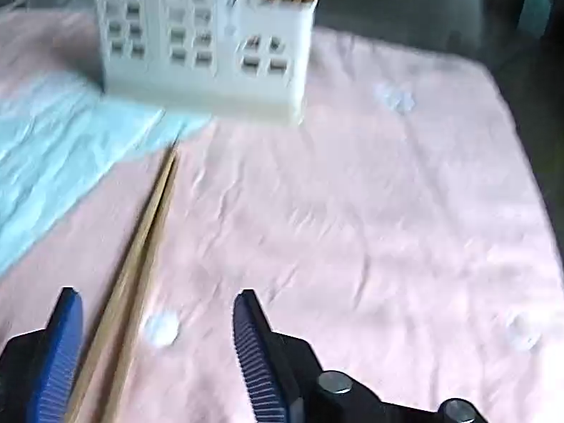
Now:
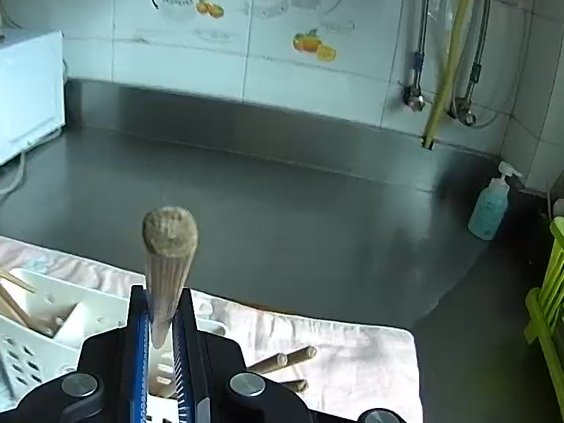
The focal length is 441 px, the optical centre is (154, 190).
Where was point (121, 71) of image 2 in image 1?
out of view
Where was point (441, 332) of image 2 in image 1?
[510, 79]
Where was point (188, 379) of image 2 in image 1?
on the gripper
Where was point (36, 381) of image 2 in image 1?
[134, 37]
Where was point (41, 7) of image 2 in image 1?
out of view
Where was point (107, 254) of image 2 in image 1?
hidden
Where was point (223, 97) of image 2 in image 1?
out of view
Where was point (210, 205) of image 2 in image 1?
out of view
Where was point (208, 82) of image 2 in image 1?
out of view
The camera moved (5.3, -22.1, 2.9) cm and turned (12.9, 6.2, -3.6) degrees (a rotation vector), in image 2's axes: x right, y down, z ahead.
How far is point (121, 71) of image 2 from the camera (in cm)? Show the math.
Same point in image 1: out of view, so can't triangulate
Estimated depth ≈ 107.0 cm
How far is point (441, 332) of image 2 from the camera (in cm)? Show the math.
Same point in image 1: (510, 79)
Lens distortion: too large to triangulate
Estimated depth ≈ 51.2 cm
